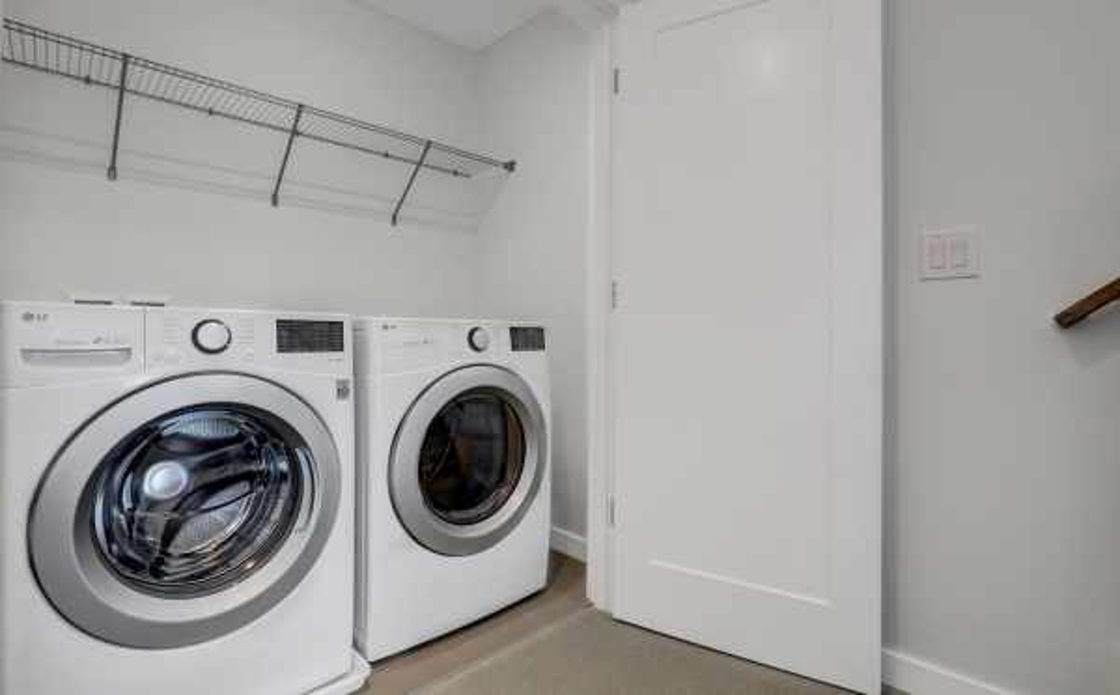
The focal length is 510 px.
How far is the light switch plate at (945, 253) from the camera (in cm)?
123.4
